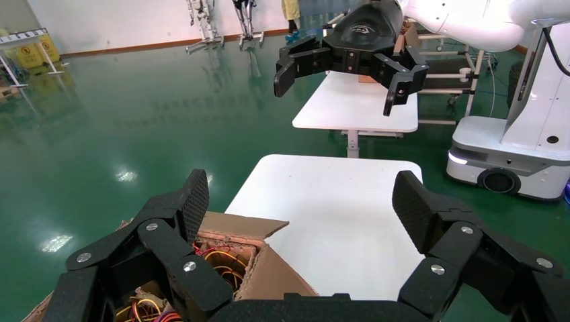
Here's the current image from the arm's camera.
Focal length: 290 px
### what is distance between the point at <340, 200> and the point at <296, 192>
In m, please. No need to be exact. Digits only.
0.15

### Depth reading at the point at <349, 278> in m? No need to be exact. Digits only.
0.67

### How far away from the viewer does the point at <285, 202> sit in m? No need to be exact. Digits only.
0.92

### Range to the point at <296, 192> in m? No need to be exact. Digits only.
0.96

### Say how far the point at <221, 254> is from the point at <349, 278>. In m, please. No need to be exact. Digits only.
0.35

